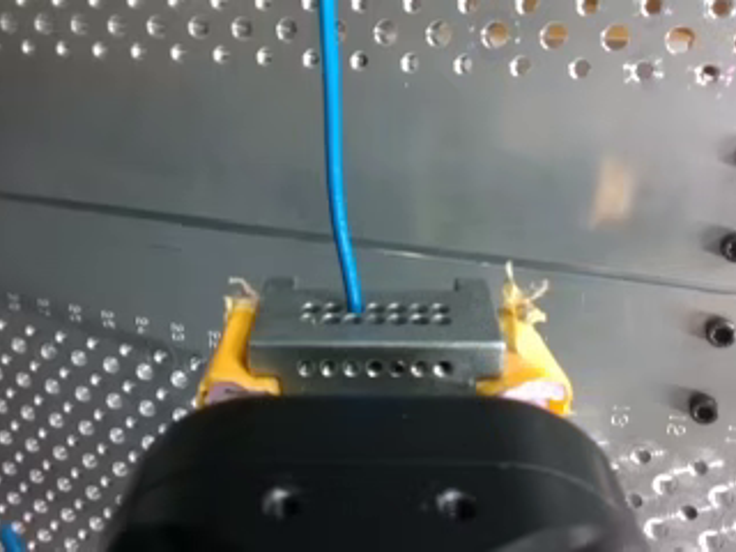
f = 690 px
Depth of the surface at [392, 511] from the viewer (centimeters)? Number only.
7.2

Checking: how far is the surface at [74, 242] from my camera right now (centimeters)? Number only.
33.6

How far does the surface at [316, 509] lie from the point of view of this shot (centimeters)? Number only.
7.2

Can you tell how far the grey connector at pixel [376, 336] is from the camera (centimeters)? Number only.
11.6

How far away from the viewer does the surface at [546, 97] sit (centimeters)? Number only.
24.4

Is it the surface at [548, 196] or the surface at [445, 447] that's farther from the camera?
surface at [548, 196]

